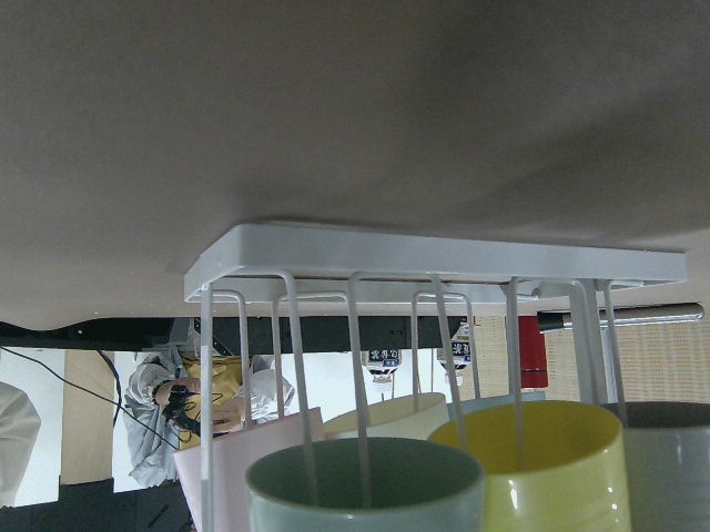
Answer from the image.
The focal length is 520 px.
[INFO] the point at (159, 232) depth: 17.4 cm
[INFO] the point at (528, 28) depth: 6.7 cm
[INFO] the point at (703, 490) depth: 20.0 cm
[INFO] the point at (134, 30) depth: 6.5 cm
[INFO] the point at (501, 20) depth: 6.6 cm
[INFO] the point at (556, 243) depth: 21.7 cm
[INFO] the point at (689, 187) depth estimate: 14.2 cm
